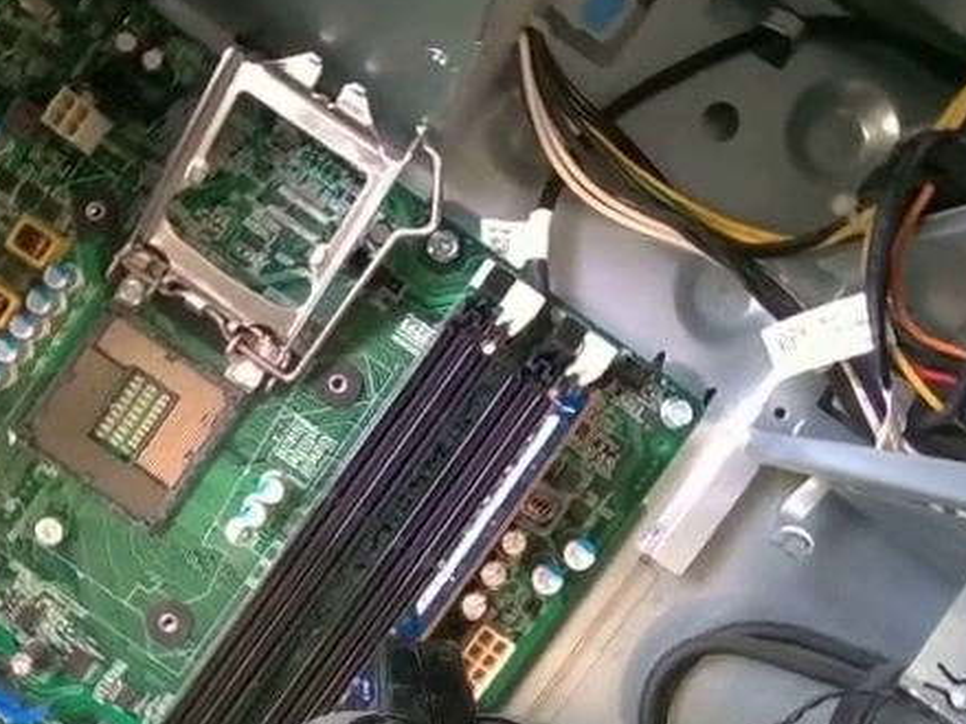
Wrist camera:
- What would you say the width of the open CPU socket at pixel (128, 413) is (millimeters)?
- Roughly 40 millimeters.
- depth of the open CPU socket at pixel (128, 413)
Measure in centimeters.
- Roughly 21.8 centimeters.
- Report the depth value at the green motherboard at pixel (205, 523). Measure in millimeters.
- Roughly 220 millimeters.
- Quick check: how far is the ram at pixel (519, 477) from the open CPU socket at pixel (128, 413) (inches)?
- Roughly 3.9 inches.
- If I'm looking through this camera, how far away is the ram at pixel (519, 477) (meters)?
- Roughly 0.207 meters.
